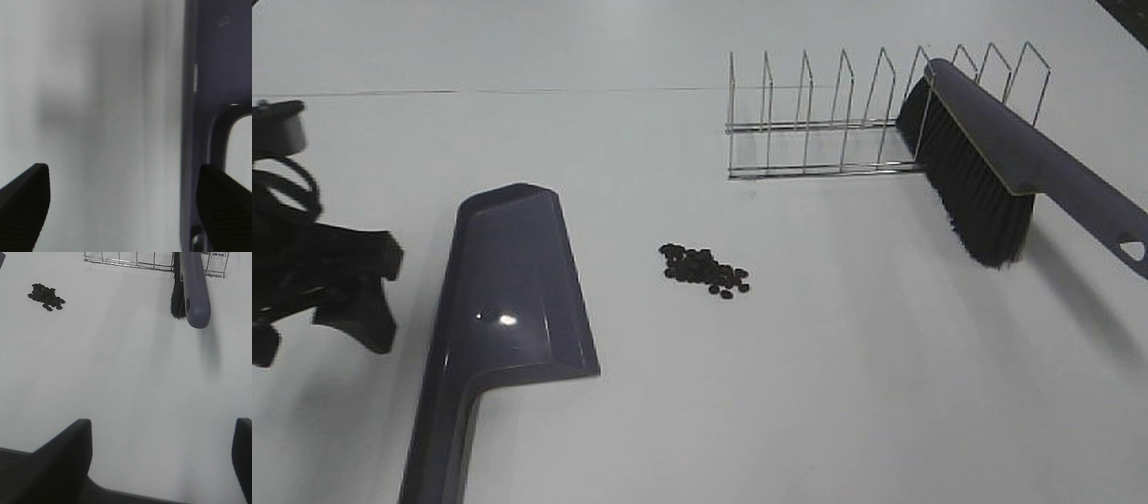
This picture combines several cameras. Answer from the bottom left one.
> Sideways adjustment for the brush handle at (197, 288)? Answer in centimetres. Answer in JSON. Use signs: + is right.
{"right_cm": 5}
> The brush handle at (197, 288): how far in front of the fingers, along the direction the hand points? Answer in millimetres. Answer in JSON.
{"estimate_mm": 221}
